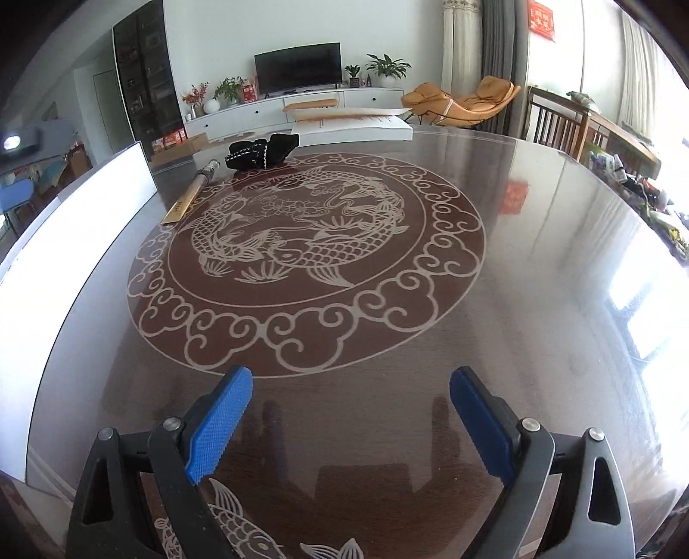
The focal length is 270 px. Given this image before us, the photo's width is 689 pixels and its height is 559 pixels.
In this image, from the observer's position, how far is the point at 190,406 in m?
0.121

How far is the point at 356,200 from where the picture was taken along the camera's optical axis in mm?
246

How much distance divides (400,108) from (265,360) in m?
2.848

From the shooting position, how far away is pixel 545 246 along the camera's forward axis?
0.638 ft

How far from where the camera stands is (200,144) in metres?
2.166

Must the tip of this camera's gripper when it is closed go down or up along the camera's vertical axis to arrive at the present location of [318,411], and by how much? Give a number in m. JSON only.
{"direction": "down", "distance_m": 0.020}

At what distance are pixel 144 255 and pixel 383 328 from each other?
0.252m

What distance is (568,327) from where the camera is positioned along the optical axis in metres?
0.138

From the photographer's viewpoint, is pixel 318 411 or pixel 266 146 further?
pixel 266 146

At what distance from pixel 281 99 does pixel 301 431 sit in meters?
2.860

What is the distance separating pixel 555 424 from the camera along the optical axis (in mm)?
99

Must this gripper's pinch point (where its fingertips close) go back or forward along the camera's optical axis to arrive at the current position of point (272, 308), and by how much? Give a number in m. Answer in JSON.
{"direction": "forward", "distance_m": 0.034}

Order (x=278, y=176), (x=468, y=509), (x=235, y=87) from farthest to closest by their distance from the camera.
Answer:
(x=235, y=87), (x=278, y=176), (x=468, y=509)

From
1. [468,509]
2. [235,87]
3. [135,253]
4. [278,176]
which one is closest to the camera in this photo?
[468,509]

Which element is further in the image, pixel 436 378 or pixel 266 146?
pixel 266 146

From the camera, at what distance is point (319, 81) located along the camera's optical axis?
2.050m

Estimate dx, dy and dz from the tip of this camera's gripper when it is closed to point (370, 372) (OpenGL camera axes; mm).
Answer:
(11, -3, -4)

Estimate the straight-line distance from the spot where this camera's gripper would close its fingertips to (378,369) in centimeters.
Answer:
1.5

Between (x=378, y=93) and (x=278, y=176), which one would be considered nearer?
(x=278, y=176)

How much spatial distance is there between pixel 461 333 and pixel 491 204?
0.572ft

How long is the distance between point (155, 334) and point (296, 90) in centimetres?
294.6

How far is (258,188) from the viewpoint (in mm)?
283

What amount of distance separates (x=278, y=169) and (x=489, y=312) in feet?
0.999

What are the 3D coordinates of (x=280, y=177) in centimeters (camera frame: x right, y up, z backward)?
(-8.4, 14.7, -29.8)

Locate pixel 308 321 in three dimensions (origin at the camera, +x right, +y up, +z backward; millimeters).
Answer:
(-24, -15, -156)

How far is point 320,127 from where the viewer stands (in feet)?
1.245

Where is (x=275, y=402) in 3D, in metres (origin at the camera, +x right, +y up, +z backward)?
(-0.037, -0.054, -0.124)
